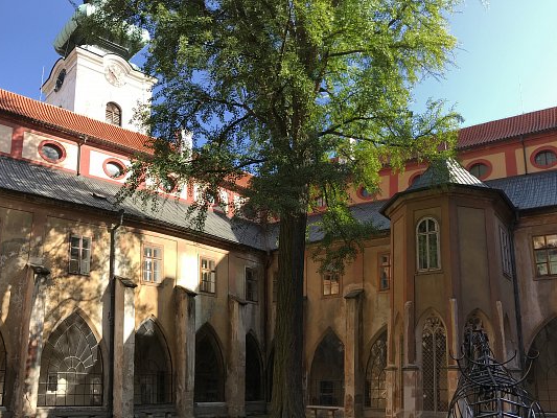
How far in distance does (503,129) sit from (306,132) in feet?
44.4

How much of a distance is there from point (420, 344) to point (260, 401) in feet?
27.8

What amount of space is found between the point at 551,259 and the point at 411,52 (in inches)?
327

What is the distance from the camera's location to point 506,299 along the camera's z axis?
754 inches

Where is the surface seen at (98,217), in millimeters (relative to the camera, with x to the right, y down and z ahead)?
(-5600, 277, 20463)

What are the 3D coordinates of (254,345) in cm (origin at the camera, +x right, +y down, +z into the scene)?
(-91, 517, 2502)

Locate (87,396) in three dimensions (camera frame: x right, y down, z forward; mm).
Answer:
(-5750, 5640, 19741)

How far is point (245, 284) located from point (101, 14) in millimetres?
12212

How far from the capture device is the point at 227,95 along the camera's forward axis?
15.2 metres

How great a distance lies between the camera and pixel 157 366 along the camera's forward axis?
2245 cm

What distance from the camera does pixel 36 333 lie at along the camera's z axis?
17.5 metres

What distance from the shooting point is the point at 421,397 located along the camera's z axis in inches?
699

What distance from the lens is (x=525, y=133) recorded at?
2415 cm

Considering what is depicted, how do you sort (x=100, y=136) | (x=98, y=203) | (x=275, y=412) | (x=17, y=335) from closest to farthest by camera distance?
(x=275, y=412)
(x=17, y=335)
(x=98, y=203)
(x=100, y=136)

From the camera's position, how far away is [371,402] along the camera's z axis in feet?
74.0

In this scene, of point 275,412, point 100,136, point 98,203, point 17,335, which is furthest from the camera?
point 100,136

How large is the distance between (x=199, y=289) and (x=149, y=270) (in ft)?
7.12

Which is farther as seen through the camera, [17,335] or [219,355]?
[219,355]

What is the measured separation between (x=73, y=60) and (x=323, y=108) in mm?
24053

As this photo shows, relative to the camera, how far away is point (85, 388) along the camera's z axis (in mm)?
19817

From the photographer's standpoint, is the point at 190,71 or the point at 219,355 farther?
the point at 219,355

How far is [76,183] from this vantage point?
21.8 meters
